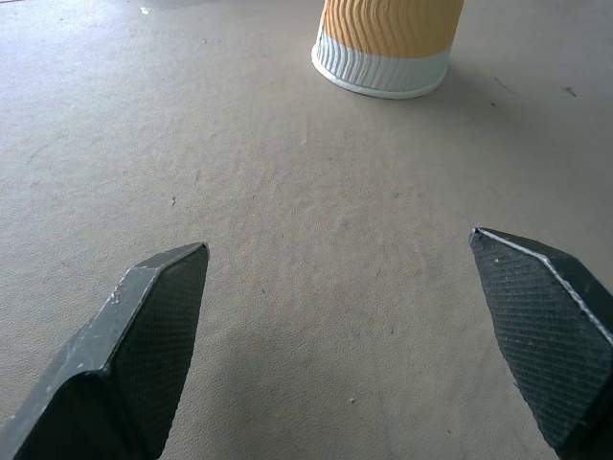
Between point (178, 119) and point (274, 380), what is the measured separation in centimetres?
12.5

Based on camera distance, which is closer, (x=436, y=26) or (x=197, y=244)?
(x=197, y=244)

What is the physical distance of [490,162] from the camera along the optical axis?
164 millimetres

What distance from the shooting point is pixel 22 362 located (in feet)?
0.323

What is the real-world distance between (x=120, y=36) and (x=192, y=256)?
0.192m

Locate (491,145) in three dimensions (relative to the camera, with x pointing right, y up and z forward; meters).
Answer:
(0.084, 0.040, 0.173)

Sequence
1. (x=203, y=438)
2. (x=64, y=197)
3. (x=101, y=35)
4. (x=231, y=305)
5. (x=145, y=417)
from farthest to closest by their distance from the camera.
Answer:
(x=101, y=35) → (x=64, y=197) → (x=231, y=305) → (x=203, y=438) → (x=145, y=417)

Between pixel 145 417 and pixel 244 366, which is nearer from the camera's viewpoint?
pixel 145 417

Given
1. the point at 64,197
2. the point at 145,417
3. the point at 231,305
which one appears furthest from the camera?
the point at 64,197

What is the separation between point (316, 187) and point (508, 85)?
0.458 ft

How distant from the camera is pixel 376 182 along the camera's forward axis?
0.152m

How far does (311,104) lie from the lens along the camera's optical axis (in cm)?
18.4

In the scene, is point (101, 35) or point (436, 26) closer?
point (436, 26)

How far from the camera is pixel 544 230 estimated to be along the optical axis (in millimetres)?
140

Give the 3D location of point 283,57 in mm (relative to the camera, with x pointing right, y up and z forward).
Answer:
(-14, 99, 212)

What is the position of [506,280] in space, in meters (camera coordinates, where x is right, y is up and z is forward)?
(0.044, -0.011, 0.084)

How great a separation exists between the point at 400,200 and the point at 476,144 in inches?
2.21

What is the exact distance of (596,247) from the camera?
13.6cm

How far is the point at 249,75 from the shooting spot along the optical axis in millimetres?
199

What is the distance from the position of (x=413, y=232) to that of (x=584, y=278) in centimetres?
7.3

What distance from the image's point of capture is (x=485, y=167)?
162 millimetres

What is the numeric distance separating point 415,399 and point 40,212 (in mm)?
135

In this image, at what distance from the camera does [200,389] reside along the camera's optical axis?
0.099m
